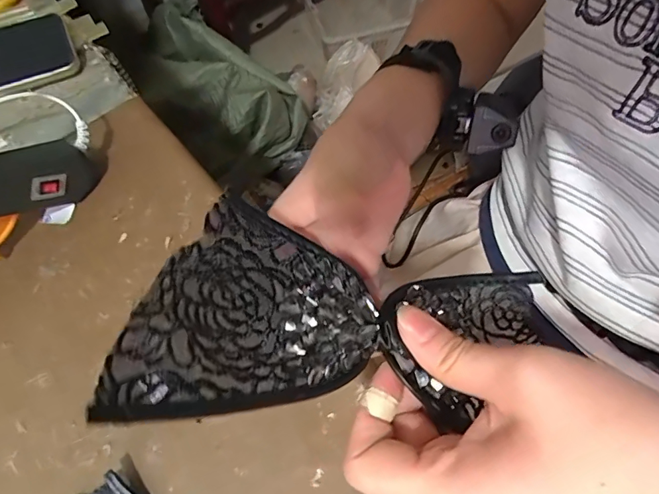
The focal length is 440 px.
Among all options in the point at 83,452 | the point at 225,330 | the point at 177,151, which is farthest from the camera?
the point at 177,151

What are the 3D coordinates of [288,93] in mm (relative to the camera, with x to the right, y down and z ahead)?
(-104, -386, 1103)

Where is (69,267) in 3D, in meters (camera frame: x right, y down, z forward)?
(-0.197, 0.016, 0.333)

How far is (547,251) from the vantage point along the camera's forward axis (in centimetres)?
34.7

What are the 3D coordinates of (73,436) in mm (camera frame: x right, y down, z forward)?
(-161, 119, 275)

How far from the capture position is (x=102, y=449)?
27.2 centimetres

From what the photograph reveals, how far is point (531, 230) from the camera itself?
1.201ft

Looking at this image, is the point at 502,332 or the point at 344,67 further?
the point at 344,67

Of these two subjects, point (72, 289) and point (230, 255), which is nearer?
point (230, 255)

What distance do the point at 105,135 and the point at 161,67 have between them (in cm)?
70.3

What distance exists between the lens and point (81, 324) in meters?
0.305

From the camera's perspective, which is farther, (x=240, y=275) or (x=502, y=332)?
(x=502, y=332)

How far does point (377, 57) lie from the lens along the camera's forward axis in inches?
52.25

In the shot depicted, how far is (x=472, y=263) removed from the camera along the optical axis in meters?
0.411

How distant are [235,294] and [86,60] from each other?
0.391m

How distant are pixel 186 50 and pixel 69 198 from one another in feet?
2.623

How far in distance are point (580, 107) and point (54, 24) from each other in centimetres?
49.1

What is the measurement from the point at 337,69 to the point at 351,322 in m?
1.203

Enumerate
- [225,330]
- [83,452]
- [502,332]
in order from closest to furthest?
[225,330] → [502,332] → [83,452]

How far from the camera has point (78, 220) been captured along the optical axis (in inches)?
14.06

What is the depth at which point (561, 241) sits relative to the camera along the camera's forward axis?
1.049 feet

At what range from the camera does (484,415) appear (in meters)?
0.162

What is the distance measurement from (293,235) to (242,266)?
0.090ft
